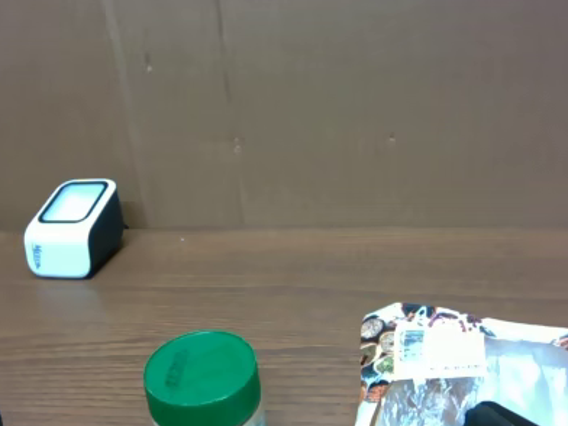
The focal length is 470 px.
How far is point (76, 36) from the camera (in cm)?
59.1
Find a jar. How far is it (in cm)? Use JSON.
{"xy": [202, 416], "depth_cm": 24.6}
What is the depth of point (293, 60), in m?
0.55
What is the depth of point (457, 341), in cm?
26.6
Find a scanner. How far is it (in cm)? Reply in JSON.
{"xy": [73, 229], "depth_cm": 55.3}
